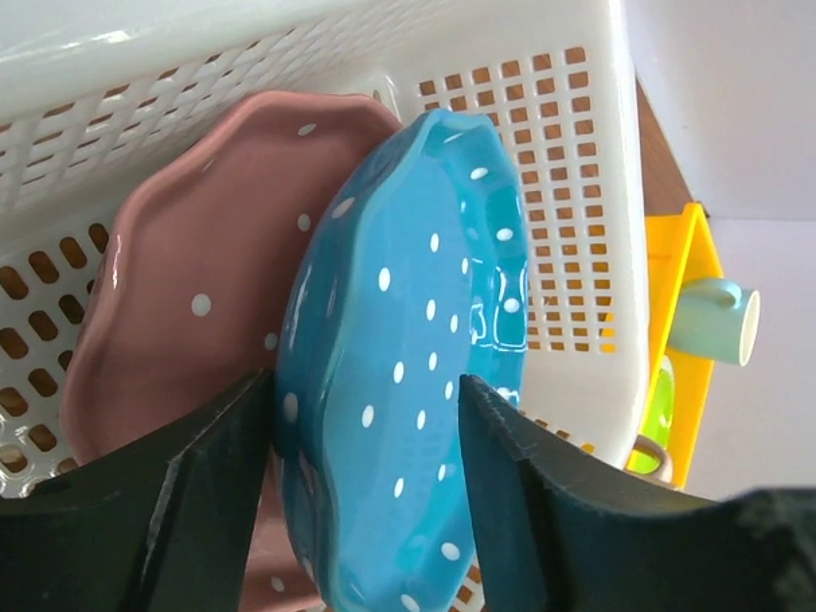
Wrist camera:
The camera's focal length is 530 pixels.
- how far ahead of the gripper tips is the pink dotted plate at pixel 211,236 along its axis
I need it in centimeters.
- Around 4.1 cm forward.
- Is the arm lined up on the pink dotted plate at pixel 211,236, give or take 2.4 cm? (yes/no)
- No
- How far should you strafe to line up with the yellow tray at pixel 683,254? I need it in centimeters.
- I'd say 28.1 cm right.
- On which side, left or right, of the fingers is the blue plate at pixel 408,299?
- Looks like right.
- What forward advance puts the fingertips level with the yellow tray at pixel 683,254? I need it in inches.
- 10.8 in along the approach axis.
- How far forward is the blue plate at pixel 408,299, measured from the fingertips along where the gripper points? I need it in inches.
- That'd be 1.3 in.
